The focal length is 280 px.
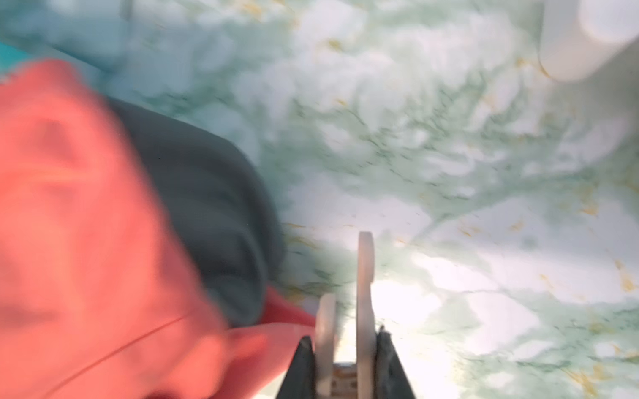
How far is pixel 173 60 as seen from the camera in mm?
252

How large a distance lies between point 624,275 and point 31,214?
27.4 centimetres

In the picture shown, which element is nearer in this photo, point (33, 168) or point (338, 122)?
point (33, 168)

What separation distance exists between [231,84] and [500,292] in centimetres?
24.1

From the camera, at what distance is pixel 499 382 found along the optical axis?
172mm

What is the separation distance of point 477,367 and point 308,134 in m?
0.18

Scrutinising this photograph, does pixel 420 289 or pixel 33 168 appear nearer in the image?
pixel 33 168

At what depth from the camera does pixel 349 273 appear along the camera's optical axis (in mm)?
201

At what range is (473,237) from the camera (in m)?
0.18

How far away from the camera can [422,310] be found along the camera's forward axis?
7.33 inches

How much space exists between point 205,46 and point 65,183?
18.8cm

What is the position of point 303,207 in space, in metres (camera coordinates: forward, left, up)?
(0.212, 0.011, -0.005)

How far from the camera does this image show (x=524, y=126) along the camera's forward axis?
170 mm

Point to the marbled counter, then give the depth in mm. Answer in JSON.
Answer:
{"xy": [525, 205], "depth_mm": 169}

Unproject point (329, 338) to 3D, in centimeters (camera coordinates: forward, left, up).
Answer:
(7.9, -0.3, -3.6)

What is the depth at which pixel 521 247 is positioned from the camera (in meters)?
0.17

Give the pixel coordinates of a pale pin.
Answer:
[365,277]

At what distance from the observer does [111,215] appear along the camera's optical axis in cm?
9.5

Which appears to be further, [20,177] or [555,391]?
[555,391]
